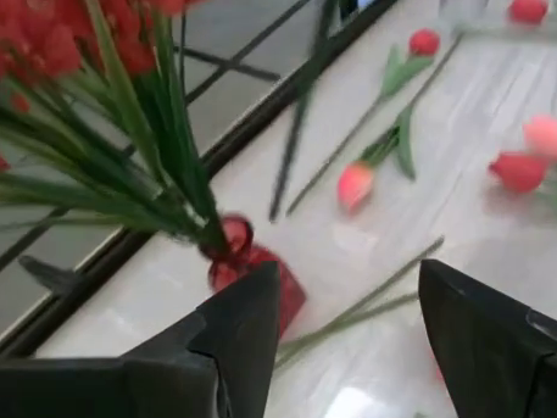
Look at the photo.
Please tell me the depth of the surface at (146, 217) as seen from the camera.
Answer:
8.0 inches.
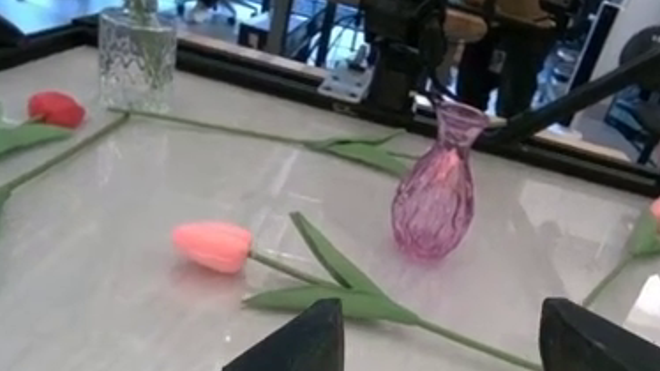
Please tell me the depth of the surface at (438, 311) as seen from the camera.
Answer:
14.3 inches.
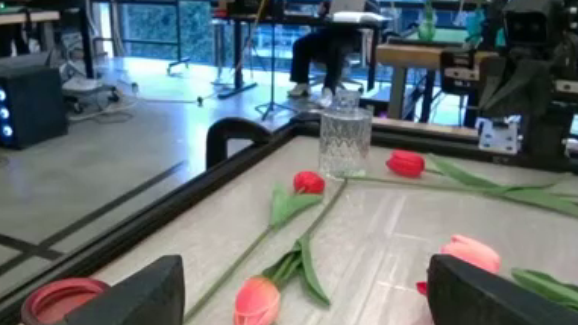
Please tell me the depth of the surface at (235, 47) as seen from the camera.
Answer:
185.7 inches.
